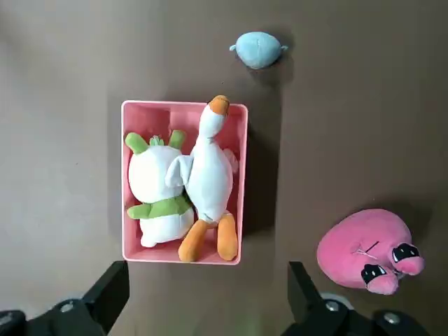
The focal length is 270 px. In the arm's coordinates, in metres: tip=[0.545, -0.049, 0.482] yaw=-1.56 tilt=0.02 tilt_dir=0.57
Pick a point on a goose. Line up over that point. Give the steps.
Goose: pixel (209, 175)
Where the gripper would land: (223, 176)
Gap right in the image ~ -0.027 m
Gap up in the image ~ 0.004 m
Image right, in the arm's axes = (cos(yaw), sin(yaw)) = (cos(-1.56), sin(-1.56)) = (0.011, -1.000)
Image up, in the arm's axes = (-sin(yaw), cos(yaw)) = (1.000, 0.011)
Move = gap right * image right + gap up * image up = -0.027 * (0.011, -1.000) + 0.004 * (1.000, 0.011) = (0.004, 0.027) m
New position = tip + move = (0.545, -0.049) + (0.004, 0.027) = (0.549, -0.022) m
Distance to move = sqrt(0.004**2 + 0.027**2) = 0.027 m
Lined up before moving (within 0.02 m)? 0.027 >= 0.02, so no
